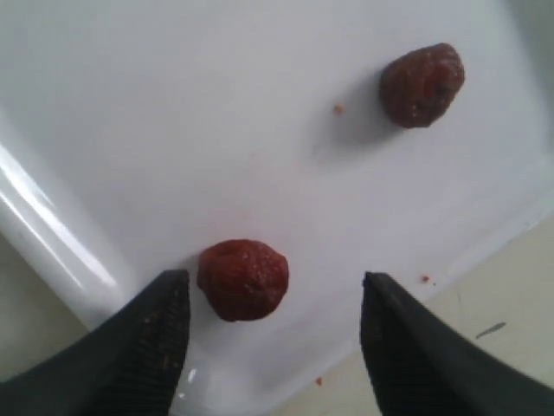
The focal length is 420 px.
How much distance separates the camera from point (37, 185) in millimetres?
129

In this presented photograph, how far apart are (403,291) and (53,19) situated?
0.120 metres

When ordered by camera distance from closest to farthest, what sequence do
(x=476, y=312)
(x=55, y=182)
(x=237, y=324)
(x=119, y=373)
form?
(x=119, y=373)
(x=55, y=182)
(x=237, y=324)
(x=476, y=312)

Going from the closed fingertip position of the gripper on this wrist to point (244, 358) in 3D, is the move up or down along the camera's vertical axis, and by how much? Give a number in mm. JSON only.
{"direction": "down", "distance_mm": 30}

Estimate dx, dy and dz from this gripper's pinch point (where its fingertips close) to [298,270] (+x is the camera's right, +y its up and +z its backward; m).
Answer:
(0.006, 0.002, -0.033)

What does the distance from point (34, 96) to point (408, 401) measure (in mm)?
125

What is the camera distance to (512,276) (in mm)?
175

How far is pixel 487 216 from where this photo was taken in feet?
0.539

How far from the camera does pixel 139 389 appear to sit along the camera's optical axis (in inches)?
3.19

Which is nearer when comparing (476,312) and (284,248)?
(284,248)

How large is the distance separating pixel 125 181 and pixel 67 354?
0.224 ft

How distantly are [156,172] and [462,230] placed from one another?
11.5 cm

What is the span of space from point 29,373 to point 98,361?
1.0cm

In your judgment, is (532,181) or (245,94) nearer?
(245,94)

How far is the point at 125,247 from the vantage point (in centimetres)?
13.8

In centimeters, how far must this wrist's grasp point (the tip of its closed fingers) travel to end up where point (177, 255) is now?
4.2

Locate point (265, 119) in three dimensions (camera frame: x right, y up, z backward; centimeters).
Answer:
(-0.3, 2.3, -14.0)

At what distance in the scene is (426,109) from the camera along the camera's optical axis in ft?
0.439

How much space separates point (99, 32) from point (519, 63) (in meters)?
0.142

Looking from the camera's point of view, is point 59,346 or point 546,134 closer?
point 59,346

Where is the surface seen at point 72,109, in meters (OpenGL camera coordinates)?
(-0.060, 0.023, -0.128)

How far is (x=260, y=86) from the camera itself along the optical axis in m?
0.137

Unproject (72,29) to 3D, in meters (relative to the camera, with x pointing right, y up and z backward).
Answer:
(-0.058, 0.046, -0.124)

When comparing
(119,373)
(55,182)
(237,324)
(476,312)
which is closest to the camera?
(119,373)

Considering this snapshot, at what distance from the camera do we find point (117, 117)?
131 millimetres

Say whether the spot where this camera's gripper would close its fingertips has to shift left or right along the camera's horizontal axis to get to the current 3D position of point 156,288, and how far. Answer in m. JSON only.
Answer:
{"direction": "left", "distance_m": 0.030}

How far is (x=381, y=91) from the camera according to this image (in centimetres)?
14.2
